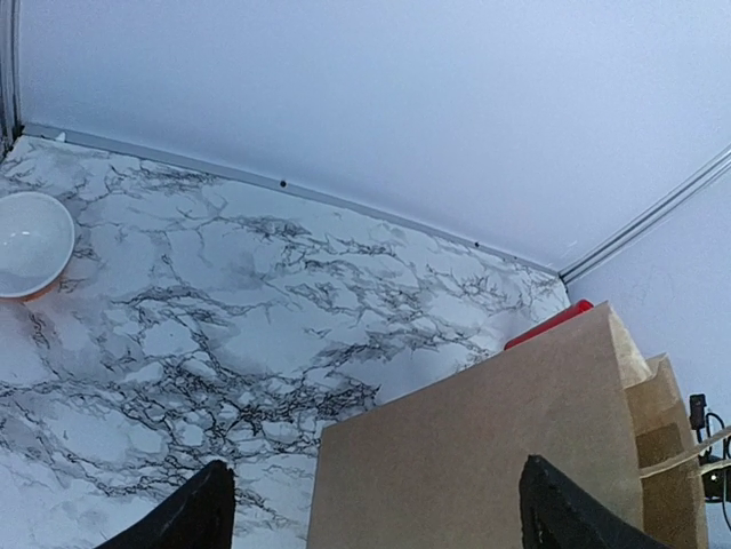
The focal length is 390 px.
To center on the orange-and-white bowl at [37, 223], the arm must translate left.
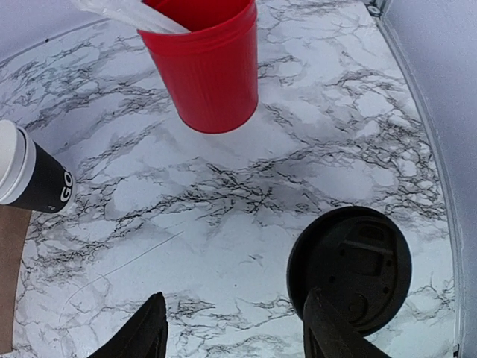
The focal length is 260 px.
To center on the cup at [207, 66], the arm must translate left.
